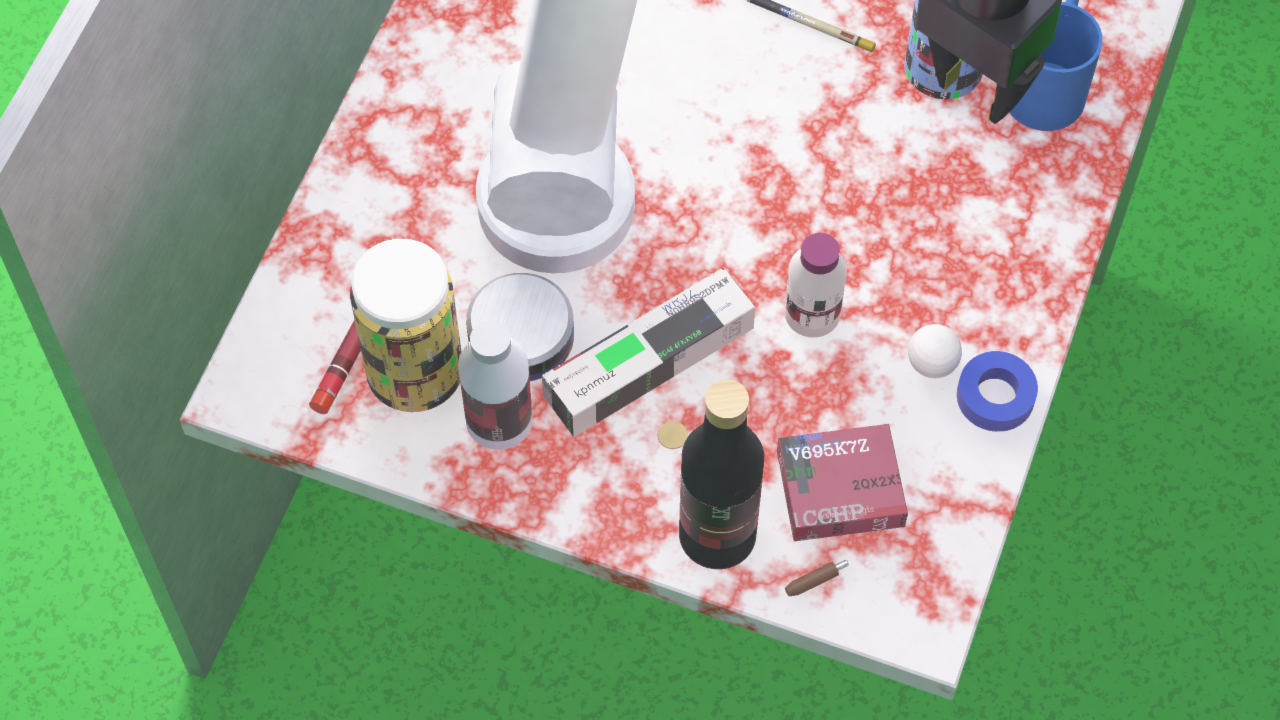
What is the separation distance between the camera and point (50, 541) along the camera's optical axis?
261.9 centimetres

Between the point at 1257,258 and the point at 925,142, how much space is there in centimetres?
81.6

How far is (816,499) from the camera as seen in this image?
191.8cm

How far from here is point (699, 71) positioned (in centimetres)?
213.2

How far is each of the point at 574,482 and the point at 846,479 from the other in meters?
0.211

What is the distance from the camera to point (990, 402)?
1964 mm

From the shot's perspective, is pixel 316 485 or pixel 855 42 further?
pixel 316 485

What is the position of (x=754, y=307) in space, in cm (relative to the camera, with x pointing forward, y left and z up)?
(198.3, -9.1, 4.2)

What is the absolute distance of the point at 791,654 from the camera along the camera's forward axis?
256.2cm

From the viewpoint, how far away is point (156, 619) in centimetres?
257.9

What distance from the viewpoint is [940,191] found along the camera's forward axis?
2076mm

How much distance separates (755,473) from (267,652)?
920 mm

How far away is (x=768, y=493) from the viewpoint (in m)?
1.949

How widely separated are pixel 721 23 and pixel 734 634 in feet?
2.321

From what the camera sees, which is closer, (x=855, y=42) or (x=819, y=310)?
(x=819, y=310)

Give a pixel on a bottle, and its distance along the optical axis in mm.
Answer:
(815, 286), 1946 mm

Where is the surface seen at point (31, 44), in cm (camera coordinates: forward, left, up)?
(291.0, 70.6, 36.6)

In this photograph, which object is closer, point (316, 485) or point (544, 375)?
point (544, 375)
